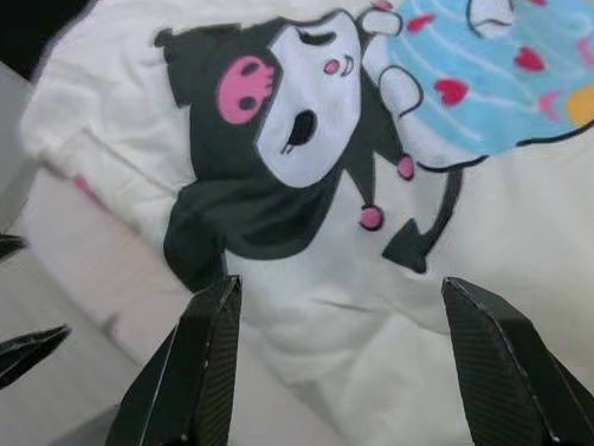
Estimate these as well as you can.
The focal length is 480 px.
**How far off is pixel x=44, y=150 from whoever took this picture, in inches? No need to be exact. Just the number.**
15

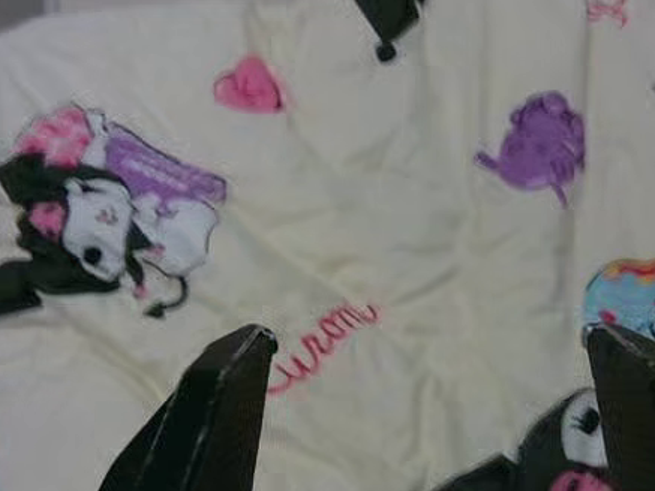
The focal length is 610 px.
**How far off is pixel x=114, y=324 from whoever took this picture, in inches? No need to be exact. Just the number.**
19

